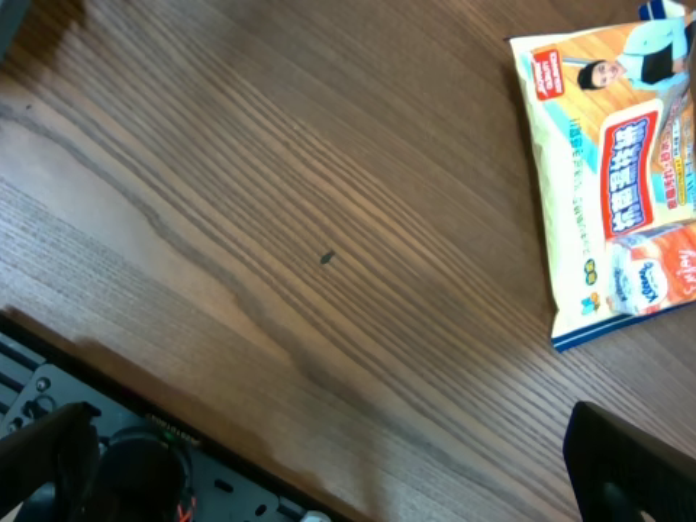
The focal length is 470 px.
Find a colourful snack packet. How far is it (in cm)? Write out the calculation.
Position in the image: (667, 260)
Endpoints: (659, 229), (671, 307)
Span in the image = sqrt((671 - 659)^2 + (307 - 229)^2) = 79 px
Actual span ≈ 5.3 cm
Distance from the camera = focal length * actual span / span in the image = 470 * 5.3 / 79 = 31.5 cm
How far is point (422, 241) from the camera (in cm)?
34.9
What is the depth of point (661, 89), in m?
0.297
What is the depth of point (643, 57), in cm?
28.5
